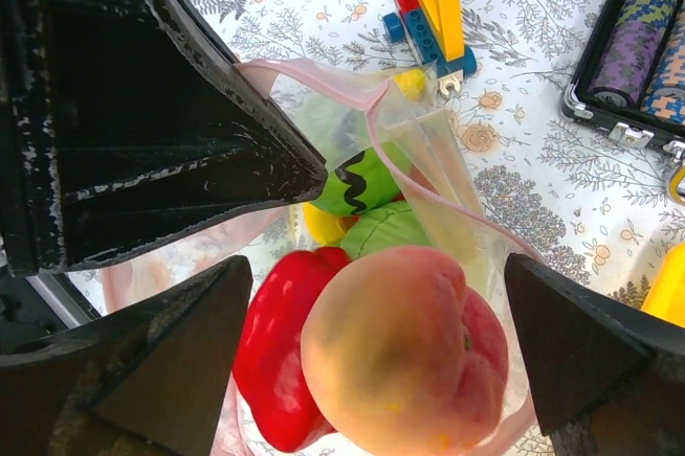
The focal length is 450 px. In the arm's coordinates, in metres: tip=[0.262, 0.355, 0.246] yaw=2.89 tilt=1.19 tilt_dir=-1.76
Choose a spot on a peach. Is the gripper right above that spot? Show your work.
Peach: at (403, 343)
Going straight down, the gripper lands at: (378, 267)
Error right in the image: about 0.008 m
Error up in the image: about -0.025 m
Image right, in the arm's axes = (cos(yaw), sin(yaw)) = (cos(2.89), sin(2.89)) = (-0.969, 0.249)
Image up, in the arm's axes = (-sin(yaw), cos(yaw)) = (-0.249, -0.969)
Move = error right * image right + error up * image up = 0.008 * (-0.969, 0.249) + (-0.025) * (-0.249, -0.969) = (-0.002, 0.026) m
Target = tip + move = (0.262, 0.355) + (-0.002, 0.026) = (0.260, 0.381) m
Distance to move = sqrt((-0.002)^2 + 0.026^2) = 0.026 m
Lined up (within 0.02 m)? 0.026 >= 0.02, so no
